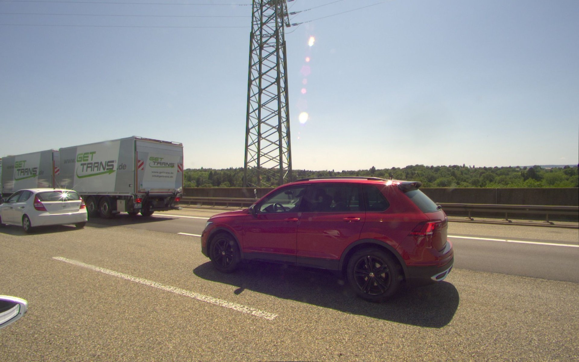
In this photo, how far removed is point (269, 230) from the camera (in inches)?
185

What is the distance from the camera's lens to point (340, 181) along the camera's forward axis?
14.6ft

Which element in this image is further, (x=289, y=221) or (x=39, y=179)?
(x=39, y=179)

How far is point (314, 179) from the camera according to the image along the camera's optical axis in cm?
472

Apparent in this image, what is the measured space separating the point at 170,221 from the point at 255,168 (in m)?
34.9

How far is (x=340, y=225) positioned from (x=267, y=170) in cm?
4338

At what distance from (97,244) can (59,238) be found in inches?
77.4

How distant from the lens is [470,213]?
13262 mm

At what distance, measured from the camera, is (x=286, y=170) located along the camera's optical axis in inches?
1960

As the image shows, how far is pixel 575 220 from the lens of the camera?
39.3 ft

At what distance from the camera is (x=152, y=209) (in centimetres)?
1364

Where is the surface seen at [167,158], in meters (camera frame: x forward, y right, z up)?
(14.27, -5.91, 1.31)

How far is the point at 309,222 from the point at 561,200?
13.4 meters

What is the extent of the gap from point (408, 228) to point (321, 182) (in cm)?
142

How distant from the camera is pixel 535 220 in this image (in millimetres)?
12361

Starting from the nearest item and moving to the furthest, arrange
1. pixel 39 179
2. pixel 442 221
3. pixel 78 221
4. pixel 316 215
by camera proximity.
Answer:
1. pixel 442 221
2. pixel 316 215
3. pixel 78 221
4. pixel 39 179

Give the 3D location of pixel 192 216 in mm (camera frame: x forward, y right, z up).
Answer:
(15705, -5175, -1507)

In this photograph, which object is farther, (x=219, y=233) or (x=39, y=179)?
(x=39, y=179)

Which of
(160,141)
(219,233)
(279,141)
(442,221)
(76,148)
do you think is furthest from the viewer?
(279,141)

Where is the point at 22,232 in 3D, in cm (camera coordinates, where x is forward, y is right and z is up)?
(1004, -907, -149)

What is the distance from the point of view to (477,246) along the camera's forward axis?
299 inches

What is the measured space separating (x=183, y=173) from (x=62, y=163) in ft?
25.2

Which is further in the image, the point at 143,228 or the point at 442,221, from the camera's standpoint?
the point at 143,228
